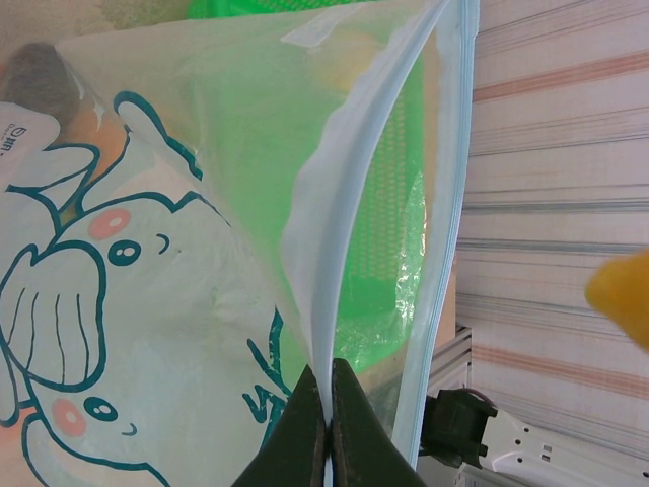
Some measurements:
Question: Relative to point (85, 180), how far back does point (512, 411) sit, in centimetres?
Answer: 51.6cm

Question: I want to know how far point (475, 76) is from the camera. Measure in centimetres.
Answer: 78.1cm

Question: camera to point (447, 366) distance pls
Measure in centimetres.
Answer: 74.1cm

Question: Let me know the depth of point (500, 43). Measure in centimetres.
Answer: 74.4cm

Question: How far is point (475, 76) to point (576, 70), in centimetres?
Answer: 17.6cm

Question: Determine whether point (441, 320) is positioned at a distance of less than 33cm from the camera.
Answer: nope

